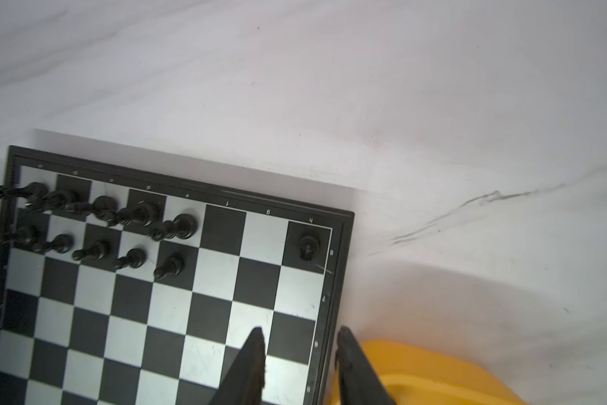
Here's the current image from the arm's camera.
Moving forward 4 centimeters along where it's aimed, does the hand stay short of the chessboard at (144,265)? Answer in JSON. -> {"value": true}
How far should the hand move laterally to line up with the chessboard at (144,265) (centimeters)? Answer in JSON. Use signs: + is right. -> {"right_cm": -13.1}
